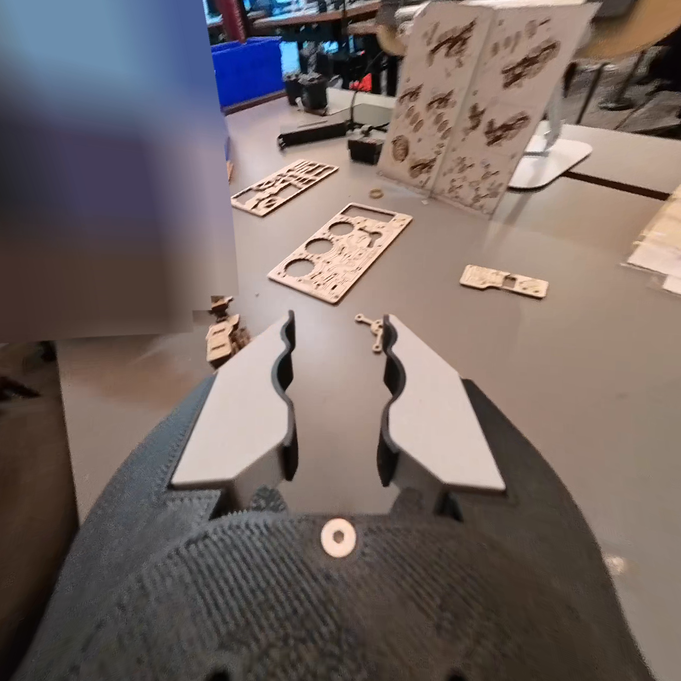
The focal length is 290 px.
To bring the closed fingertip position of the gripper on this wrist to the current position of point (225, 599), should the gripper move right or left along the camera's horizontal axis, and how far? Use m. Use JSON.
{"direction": "left", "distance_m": 0.017}

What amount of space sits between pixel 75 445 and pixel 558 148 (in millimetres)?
642

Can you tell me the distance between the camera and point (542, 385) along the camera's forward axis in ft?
0.641

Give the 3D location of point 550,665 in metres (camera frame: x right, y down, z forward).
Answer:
(0.028, 0.043, 0.038)

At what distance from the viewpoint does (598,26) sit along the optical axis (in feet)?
0.782

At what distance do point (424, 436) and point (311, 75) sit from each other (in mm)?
892

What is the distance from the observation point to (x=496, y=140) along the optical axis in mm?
298

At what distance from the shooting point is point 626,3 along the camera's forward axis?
22.2 cm

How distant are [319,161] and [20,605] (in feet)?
1.870

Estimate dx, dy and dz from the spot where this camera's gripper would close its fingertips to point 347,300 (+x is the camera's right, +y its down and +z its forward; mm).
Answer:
(7, -23, 117)

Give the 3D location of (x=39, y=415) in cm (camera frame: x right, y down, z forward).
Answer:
(-23.6, 5.8, 22.4)

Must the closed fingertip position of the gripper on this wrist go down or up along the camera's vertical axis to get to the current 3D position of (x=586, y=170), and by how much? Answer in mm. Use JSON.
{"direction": "up", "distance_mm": 203}

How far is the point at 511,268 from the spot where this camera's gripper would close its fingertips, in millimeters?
208

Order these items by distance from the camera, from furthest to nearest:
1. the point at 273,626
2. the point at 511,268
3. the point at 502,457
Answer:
1. the point at 511,268
2. the point at 502,457
3. the point at 273,626

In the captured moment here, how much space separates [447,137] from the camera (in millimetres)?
329

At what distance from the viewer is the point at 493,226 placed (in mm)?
315

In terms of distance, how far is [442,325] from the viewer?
0.781 ft

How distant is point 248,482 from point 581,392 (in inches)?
8.64

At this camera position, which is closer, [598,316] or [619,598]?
[619,598]

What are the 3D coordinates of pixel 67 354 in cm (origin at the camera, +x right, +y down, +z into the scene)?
(-25.7, 1.3, 26.8)

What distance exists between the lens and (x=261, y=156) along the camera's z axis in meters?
0.537

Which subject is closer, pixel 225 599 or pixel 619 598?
pixel 225 599

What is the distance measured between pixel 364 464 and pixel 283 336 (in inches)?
4.27

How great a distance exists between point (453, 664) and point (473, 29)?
1.432 ft

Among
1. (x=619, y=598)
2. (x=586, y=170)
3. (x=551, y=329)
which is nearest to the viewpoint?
(x=619, y=598)

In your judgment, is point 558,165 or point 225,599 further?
point 558,165

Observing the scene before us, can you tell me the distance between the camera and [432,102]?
0.324 m
